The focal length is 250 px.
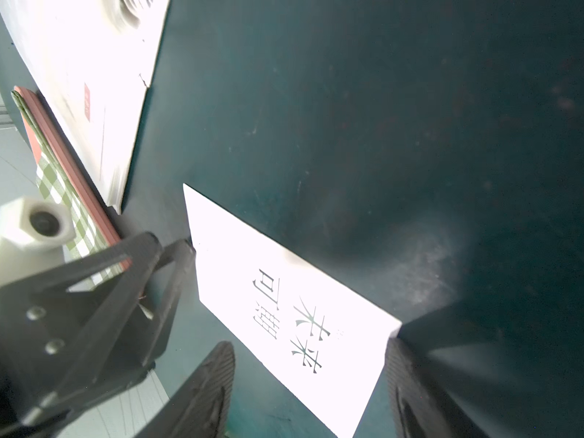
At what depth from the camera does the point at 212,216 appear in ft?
0.475

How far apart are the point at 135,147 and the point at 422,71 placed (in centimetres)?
18.5

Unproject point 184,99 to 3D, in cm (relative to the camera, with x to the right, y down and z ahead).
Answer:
(-5.3, -5.6, 12.4)

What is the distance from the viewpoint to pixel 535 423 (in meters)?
0.070

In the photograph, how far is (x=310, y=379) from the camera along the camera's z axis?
135 mm

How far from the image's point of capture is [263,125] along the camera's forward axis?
9.7cm

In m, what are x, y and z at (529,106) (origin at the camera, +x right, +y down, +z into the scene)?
(0.050, -0.022, 0.049)

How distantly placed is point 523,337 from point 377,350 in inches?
1.89

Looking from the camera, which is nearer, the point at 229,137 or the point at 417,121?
the point at 417,121

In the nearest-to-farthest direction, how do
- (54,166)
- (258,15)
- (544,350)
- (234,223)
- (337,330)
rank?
1. (544,350)
2. (258,15)
3. (337,330)
4. (234,223)
5. (54,166)

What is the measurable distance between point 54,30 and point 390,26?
10.19 inches

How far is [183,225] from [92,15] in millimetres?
127

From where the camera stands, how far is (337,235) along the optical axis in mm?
91

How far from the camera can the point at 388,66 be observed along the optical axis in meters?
0.063

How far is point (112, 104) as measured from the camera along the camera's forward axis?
174 millimetres

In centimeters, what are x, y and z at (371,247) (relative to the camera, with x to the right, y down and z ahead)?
(2.8, 0.9, 8.4)

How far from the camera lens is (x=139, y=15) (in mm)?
124

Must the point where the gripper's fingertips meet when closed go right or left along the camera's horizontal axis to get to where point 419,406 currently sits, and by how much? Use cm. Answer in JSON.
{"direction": "right", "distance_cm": 3.2}

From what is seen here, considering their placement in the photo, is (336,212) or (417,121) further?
(336,212)

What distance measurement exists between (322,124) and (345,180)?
0.019 meters

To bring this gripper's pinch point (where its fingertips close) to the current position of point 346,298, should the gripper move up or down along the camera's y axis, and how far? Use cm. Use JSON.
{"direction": "up", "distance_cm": 1.9}

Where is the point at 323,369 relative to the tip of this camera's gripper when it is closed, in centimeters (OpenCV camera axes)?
(1.1, 2.2, 2.9)

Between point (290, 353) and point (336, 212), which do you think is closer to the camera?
point (336, 212)

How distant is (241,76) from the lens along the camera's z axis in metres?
0.097

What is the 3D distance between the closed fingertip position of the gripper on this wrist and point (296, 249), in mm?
39

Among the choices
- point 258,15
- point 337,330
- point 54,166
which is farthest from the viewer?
point 54,166

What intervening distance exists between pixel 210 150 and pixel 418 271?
106 mm
